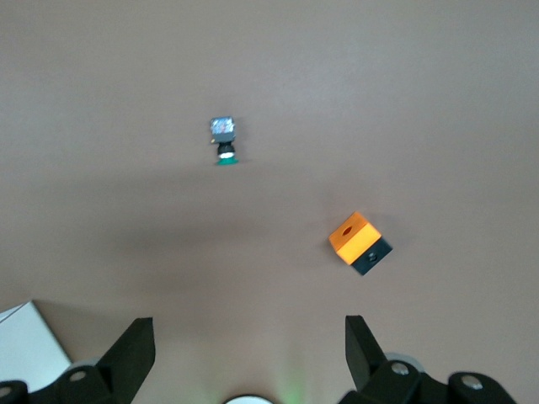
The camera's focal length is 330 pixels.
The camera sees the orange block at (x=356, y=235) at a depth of 535 mm.
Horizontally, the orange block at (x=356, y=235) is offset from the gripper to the right.
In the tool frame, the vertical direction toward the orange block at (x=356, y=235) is down.
